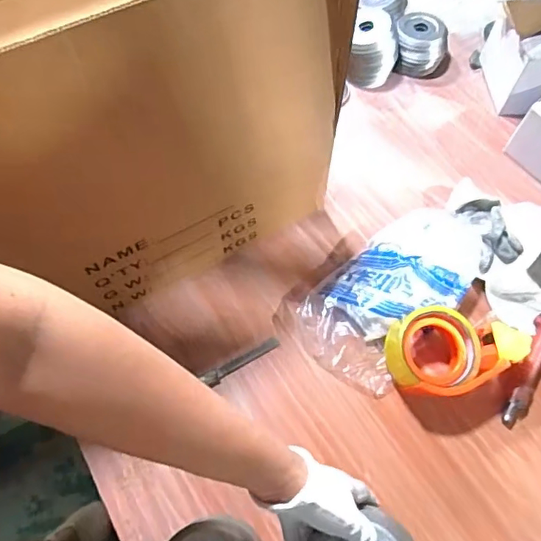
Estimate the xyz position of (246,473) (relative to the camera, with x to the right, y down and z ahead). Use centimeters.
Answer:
(-1.8, 15.1, 40.3)

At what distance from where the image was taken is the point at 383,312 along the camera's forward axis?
2.033 ft

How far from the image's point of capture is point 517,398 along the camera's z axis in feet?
1.968

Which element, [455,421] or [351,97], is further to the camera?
[351,97]

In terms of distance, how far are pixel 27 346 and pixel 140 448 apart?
118 mm

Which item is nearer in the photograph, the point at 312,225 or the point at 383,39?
the point at 312,225

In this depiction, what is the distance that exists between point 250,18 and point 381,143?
0.427 m

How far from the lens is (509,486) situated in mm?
576

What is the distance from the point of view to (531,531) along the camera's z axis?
0.555 metres

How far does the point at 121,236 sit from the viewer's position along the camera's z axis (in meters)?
0.522

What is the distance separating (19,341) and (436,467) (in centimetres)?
46.8

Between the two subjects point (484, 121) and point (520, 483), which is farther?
point (484, 121)

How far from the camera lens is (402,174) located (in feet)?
2.549

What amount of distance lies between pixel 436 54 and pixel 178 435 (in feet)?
2.429

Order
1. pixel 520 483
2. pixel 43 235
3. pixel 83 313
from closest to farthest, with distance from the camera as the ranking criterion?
1. pixel 83 313
2. pixel 43 235
3. pixel 520 483

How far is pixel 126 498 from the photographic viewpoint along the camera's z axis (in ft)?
1.845

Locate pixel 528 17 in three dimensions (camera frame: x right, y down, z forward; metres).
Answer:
(0.427, -0.419, 0.818)

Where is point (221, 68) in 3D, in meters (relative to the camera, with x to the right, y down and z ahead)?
(-0.044, -0.183, 0.452)

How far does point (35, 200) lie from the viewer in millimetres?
435

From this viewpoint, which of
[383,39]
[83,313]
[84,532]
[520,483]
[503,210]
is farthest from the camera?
[84,532]

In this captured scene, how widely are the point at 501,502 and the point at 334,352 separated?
0.230m

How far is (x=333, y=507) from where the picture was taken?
421mm

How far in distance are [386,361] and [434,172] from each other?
31.0 centimetres
